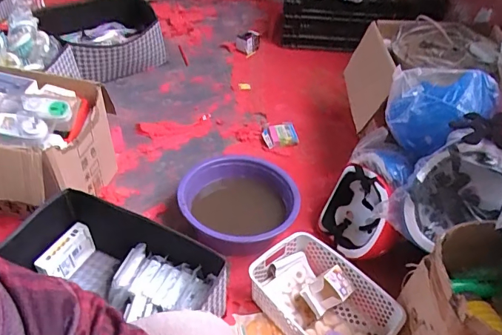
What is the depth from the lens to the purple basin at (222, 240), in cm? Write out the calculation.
Edges: (176, 200), (301, 200)
Real span across the line of sight ≈ 31.4 cm
Apparent span = 301 - 176 = 125 px
Focal length ≈ 420 px
Distance from the camera = focal length * real span / apparent span = 420 * 31.4 / 125 = 105.5 cm
